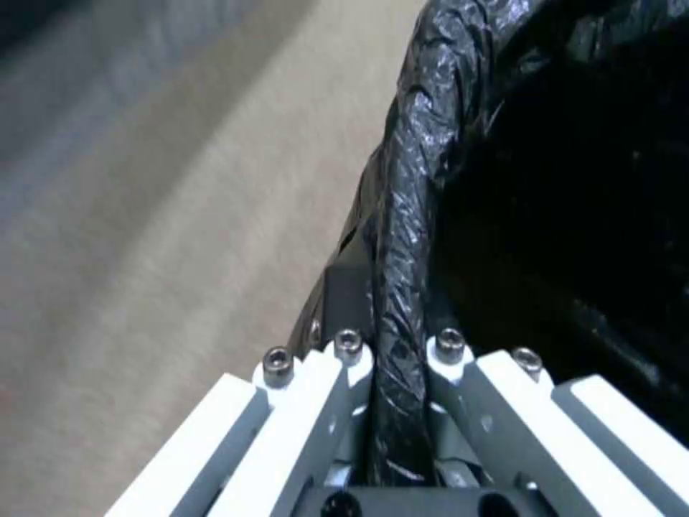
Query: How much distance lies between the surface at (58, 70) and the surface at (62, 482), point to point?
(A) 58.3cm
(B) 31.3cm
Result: (B)
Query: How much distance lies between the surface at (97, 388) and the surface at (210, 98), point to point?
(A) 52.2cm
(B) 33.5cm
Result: (B)
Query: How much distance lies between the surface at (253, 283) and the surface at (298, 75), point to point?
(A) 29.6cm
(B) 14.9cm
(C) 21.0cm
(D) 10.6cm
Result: (A)
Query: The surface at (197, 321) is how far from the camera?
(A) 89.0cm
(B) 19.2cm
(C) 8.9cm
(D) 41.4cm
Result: (D)
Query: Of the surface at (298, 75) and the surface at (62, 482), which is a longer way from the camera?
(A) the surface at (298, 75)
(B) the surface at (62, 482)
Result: (A)
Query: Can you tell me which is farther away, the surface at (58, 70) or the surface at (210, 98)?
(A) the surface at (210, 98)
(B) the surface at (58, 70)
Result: (A)
